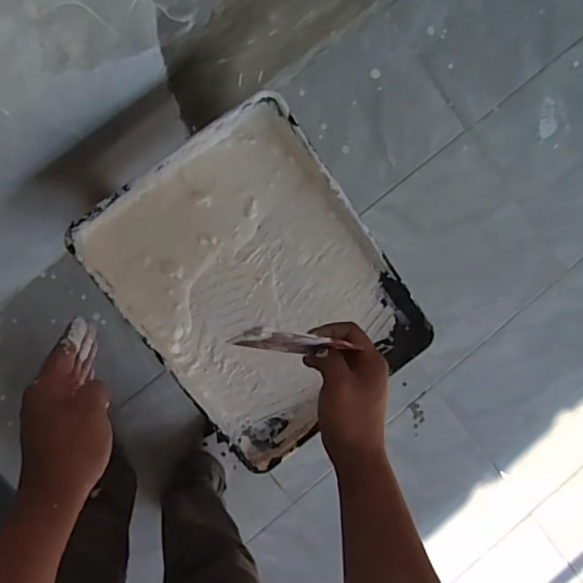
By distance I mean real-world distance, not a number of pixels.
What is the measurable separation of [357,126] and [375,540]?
86.9cm

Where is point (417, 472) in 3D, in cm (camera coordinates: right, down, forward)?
(27.8, 39.7, 117.1)

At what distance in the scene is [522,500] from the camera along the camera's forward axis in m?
1.22

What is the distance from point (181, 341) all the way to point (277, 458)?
180 millimetres

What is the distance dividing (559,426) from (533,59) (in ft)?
2.69

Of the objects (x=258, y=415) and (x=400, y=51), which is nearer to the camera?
(x=258, y=415)

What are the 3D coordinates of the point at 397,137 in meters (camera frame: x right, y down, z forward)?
(0.222, -0.324, 1.115)

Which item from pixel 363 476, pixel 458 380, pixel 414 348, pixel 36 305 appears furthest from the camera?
pixel 458 380

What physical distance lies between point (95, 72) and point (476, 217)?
89.5 cm

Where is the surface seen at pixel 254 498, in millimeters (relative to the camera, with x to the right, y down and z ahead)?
(-78, 432, 1114)

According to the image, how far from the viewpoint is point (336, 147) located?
110.4 cm

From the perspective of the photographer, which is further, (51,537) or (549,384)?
(549,384)

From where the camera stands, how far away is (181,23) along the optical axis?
0.49 m

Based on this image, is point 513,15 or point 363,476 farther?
point 513,15

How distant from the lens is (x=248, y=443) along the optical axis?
2.092ft

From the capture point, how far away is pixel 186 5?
1.516ft

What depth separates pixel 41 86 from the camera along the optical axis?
41.3 cm

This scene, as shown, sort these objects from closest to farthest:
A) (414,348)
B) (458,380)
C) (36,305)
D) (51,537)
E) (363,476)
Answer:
(51,537) → (363,476) → (414,348) → (36,305) → (458,380)

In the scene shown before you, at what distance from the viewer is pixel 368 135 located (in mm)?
1111

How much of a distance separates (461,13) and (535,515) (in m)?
1.12

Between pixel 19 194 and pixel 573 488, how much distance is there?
129.2 centimetres

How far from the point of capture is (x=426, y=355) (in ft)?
3.82

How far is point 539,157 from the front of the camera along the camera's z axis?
1141mm
